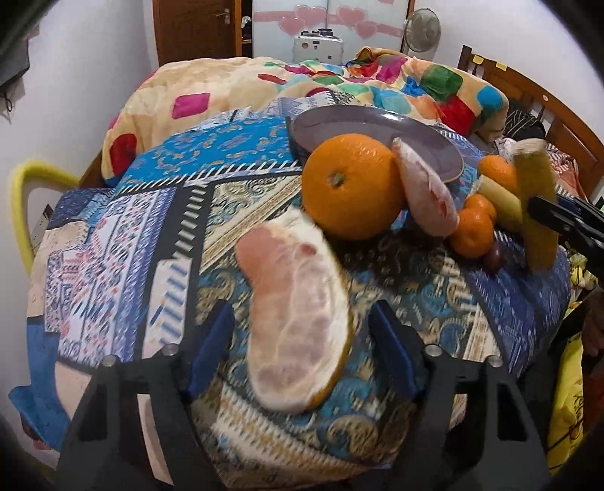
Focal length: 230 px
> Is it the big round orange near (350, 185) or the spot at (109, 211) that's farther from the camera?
Of the big round orange near (350, 185) and the spot at (109, 211), the one farther from the camera is the spot at (109, 211).
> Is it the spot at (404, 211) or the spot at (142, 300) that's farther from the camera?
Of the spot at (404, 211) and the spot at (142, 300), the one farther from the camera is the spot at (404, 211).
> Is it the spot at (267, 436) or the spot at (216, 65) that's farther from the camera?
Of the spot at (267, 436) and the spot at (216, 65), the one farther from the camera is the spot at (216, 65).
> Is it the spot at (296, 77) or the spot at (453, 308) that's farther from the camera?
Of the spot at (296, 77) and the spot at (453, 308), the one farther from the camera is the spot at (296, 77).
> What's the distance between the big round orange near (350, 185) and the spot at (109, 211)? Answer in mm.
Going straight from the big round orange near (350, 185) to the spot at (109, 211) covers 226 millimetres.
